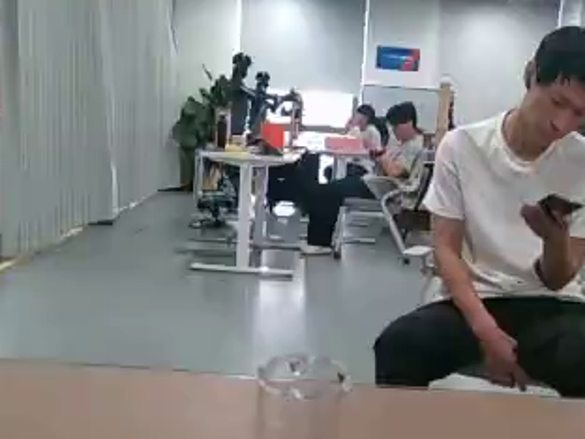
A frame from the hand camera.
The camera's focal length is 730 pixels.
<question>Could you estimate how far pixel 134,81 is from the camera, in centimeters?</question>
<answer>I'd estimate 664.0 cm.</answer>
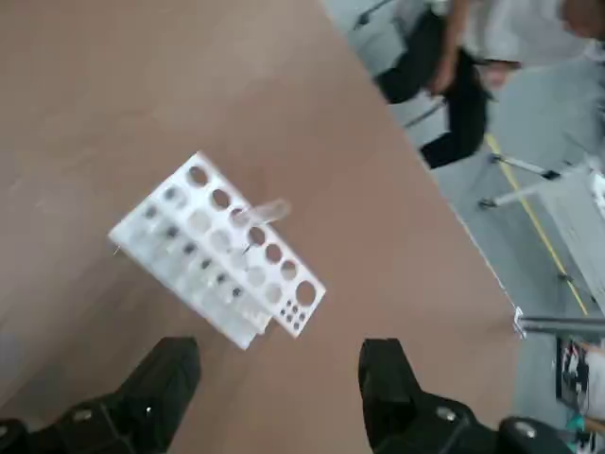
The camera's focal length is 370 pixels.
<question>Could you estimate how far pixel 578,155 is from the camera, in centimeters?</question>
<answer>I'd estimate 405.8 cm.</answer>
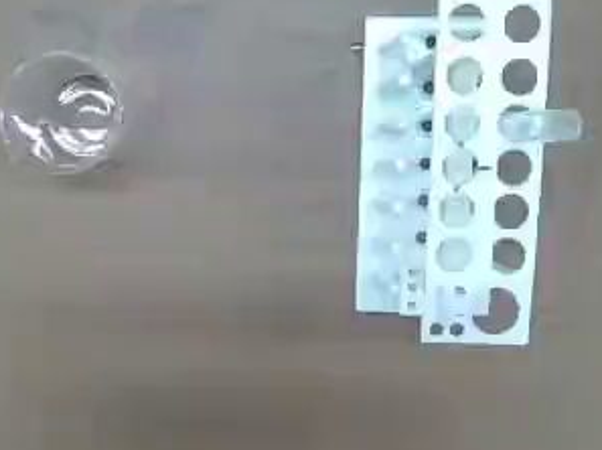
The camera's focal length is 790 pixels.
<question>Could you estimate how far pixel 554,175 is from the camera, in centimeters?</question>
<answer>I'd estimate 61.3 cm.</answer>
